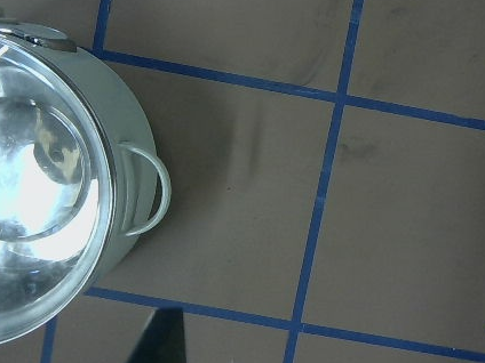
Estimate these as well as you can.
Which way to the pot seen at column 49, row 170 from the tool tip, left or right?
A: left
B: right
A: left
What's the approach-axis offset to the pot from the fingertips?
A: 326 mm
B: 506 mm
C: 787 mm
A: 326 mm
